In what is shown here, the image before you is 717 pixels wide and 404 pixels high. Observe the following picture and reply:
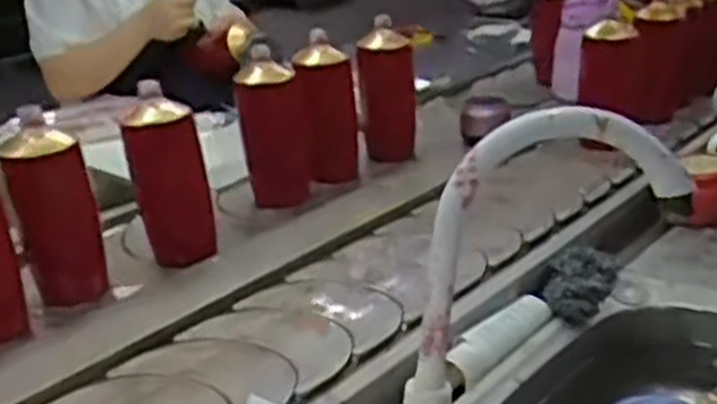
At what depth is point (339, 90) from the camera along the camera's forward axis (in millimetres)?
1261

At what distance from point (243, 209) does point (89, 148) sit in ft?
1.462

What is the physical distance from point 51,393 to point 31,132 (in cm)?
28.5

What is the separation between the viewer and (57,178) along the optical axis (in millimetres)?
956

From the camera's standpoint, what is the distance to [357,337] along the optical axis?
865mm

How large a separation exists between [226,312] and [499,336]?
27.8 cm

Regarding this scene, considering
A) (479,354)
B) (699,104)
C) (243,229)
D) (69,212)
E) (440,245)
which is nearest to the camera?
(440,245)

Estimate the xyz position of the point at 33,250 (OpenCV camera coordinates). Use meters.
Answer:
(-0.342, 0.052, 0.963)

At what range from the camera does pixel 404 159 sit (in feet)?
4.503

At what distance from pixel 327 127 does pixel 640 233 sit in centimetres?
45.9

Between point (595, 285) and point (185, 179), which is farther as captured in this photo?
point (185, 179)

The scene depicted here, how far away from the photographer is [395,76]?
129.6cm

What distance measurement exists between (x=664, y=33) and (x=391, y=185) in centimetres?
61.8

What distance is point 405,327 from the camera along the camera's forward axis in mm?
867

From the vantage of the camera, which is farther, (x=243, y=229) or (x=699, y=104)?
(x=699, y=104)

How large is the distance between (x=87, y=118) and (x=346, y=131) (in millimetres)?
559

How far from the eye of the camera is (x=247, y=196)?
1222 mm

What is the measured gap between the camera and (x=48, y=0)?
172.9 centimetres

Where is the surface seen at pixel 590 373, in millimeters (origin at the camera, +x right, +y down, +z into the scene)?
(254, 187, 949)

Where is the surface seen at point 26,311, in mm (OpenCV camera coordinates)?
(-337, 112, 925)

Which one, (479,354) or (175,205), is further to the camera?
(175,205)

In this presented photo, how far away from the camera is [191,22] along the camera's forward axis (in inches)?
67.40

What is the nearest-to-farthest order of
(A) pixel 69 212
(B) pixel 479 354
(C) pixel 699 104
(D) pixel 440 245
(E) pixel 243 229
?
(D) pixel 440 245, (B) pixel 479 354, (A) pixel 69 212, (E) pixel 243 229, (C) pixel 699 104
